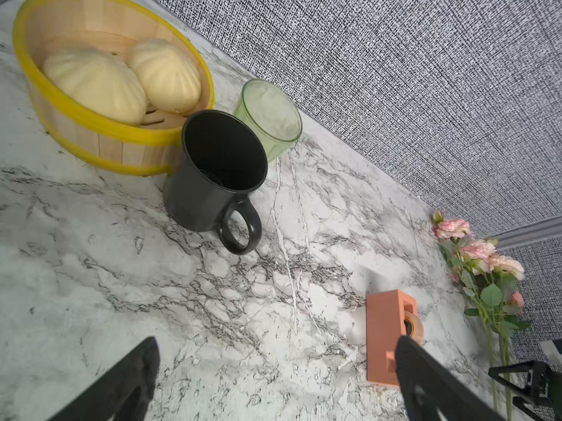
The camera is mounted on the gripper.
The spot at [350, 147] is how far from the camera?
22.5 inches
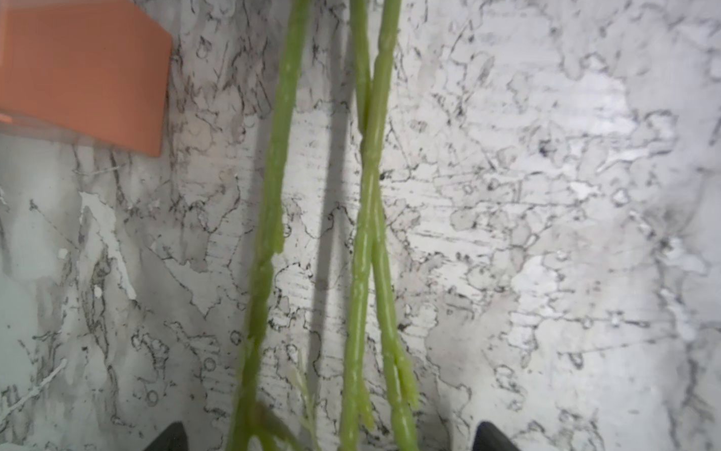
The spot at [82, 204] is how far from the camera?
5.1 inches
